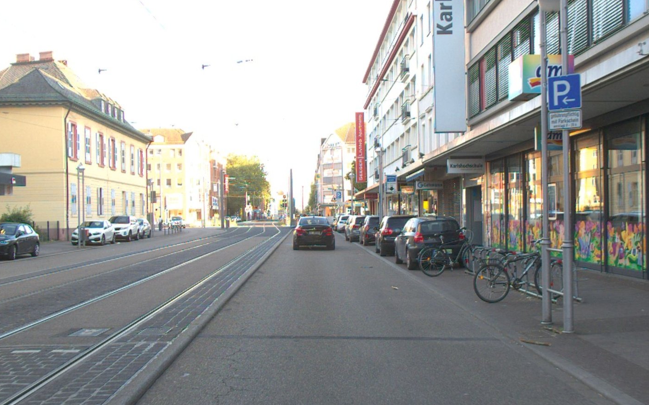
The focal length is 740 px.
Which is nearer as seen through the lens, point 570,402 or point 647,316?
point 570,402

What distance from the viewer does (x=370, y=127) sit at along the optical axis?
79563 mm

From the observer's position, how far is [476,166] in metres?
27.7

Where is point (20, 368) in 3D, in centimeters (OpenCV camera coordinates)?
(-301, 156, 735)

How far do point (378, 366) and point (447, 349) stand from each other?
1.27 m

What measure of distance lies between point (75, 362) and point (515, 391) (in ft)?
14.3

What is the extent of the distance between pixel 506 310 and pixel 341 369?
509 centimetres

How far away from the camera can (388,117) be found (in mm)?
63342

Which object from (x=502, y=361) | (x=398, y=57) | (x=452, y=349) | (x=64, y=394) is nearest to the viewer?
(x=64, y=394)

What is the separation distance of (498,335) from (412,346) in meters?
1.54

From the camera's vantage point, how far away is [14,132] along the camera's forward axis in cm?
5000

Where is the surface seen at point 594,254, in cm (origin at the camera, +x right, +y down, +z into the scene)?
(643, 118, 1771)

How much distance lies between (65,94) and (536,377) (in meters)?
52.9

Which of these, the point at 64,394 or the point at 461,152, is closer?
the point at 64,394

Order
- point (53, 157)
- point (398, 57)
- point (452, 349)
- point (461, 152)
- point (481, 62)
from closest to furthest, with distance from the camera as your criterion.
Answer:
1. point (452, 349)
2. point (461, 152)
3. point (481, 62)
4. point (53, 157)
5. point (398, 57)

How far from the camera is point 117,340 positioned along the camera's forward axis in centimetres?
860

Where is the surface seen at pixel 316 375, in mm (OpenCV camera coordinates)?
(-75, 1624, 7308)

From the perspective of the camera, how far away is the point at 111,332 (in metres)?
9.70

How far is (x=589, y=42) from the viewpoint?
17.6 meters

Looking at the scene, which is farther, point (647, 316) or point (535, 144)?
point (535, 144)

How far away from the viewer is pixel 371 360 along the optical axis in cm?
805

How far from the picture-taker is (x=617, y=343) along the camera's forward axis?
8723mm

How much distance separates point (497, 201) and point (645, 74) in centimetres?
1542
